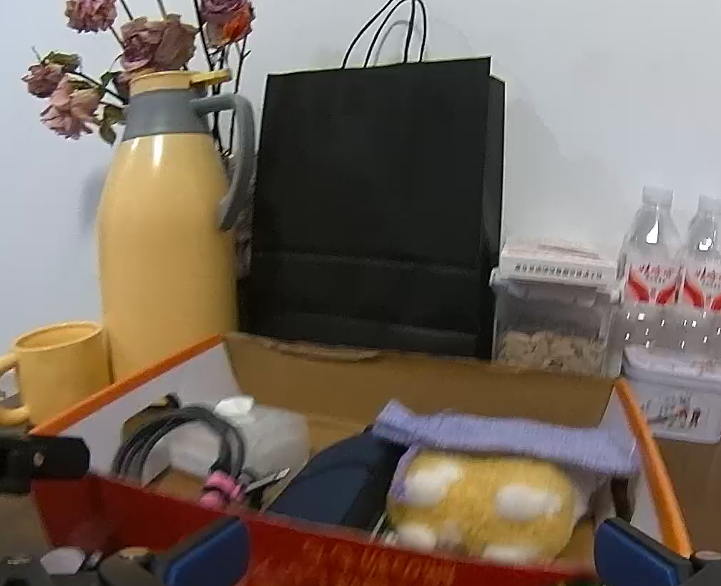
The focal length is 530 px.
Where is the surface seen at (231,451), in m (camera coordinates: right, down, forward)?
(-0.077, 0.090, 0.296)

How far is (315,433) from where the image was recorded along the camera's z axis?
0.41 m

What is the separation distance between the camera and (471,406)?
1.260 feet

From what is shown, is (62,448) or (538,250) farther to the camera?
(538,250)

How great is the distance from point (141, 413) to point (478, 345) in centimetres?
30.4

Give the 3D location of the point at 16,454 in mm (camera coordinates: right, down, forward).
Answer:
(-127, 51, 158)

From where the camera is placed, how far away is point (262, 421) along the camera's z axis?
33.5cm

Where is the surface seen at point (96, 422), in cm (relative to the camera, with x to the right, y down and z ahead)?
(-16.6, 7.2, 29.6)

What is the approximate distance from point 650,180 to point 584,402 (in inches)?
11.54

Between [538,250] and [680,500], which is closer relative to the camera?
[680,500]

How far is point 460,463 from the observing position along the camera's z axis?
0.26 meters

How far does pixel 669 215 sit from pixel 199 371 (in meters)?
0.47

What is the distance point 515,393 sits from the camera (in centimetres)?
37.2

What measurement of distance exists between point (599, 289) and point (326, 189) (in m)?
0.28

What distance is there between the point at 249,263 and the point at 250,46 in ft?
1.04

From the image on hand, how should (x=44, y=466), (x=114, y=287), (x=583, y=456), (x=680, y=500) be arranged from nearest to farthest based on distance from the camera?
(x=44, y=466) < (x=583, y=456) < (x=680, y=500) < (x=114, y=287)

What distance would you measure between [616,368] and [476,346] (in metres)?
0.14

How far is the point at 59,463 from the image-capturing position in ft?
0.60

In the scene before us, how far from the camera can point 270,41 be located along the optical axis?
64.8 cm

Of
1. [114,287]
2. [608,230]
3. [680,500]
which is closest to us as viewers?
[680,500]

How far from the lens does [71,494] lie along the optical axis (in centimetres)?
22.7

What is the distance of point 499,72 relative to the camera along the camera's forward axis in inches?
21.67

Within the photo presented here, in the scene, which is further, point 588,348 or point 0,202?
point 0,202
